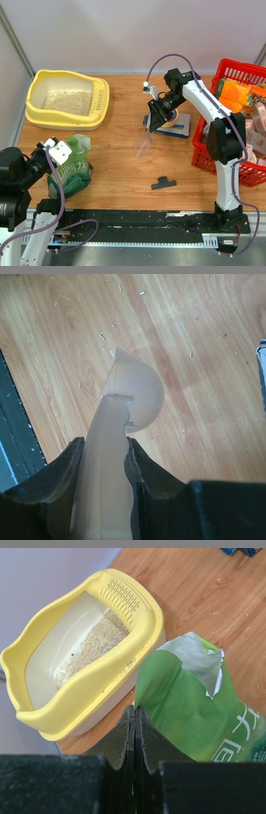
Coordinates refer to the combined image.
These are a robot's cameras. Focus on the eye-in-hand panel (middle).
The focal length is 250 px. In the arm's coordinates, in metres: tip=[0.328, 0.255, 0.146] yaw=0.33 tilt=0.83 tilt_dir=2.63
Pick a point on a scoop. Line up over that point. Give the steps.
Scoop: pixel (134, 386)
Going straight down, the gripper lands at: (178, 400)
Error right in the picture: about 0.004 m
Error up in the picture: about 0.029 m
Picture right, in the arm's axes = (cos(yaw), sin(yaw)) = (cos(0.33), sin(0.33)) = (0.946, 0.324)
Picture up, in the arm's axes = (-sin(yaw), cos(yaw)) = (-0.324, 0.946)
Move = error right * picture right + error up * picture up = 0.004 * (0.946, 0.324) + 0.029 * (-0.324, 0.946) = (-0.006, 0.029) m
Target = tip + move = (0.328, 0.255) + (-0.006, 0.029) = (0.322, 0.284) m
Length of the move = sqrt((-0.006)^2 + 0.029^2) = 0.030 m
Already lined up (within 0.02 m)? 0.030 >= 0.02, so no
